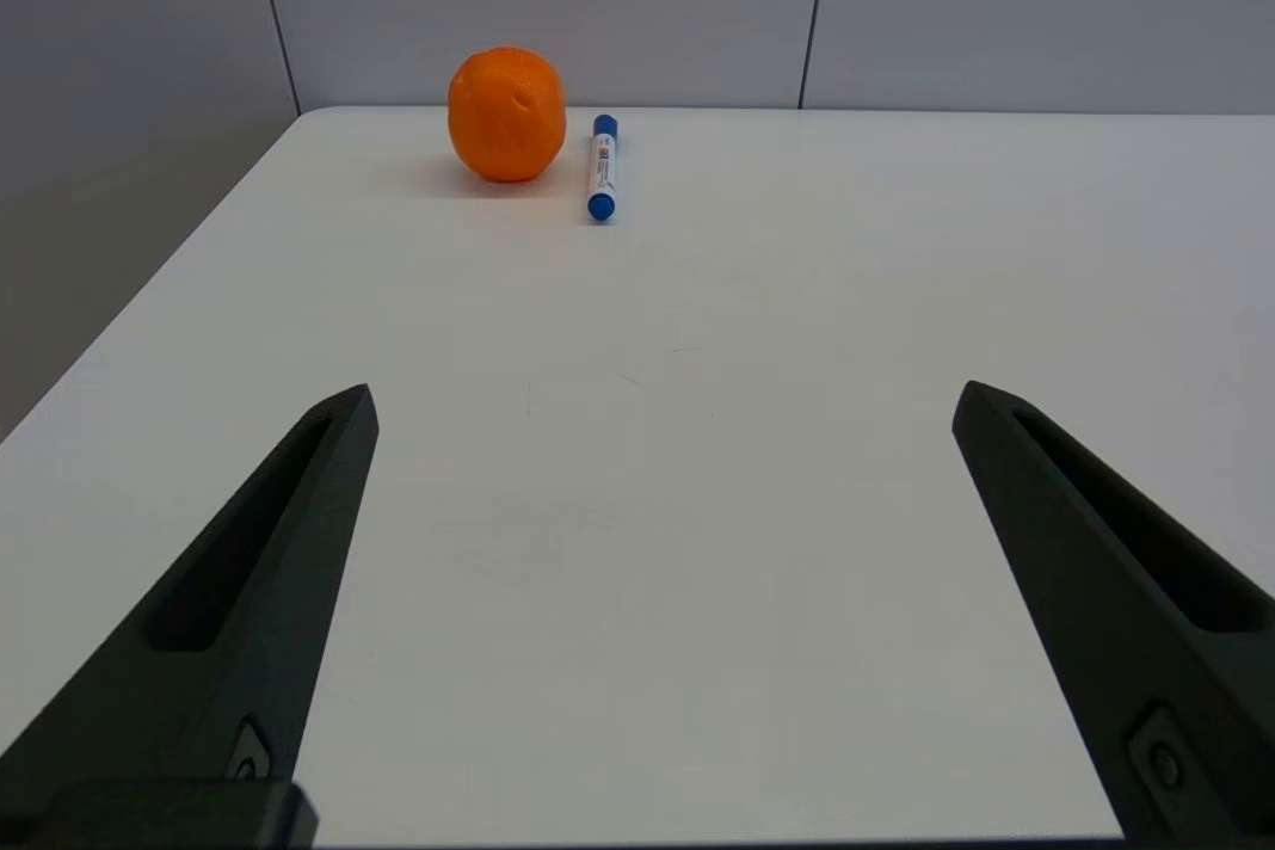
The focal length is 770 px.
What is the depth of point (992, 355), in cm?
35.2
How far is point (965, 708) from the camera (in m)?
0.22
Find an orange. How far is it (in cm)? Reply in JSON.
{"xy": [503, 91], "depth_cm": 44.9}
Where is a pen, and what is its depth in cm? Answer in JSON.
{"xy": [603, 145], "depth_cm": 50.8}
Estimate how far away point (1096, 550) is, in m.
0.09
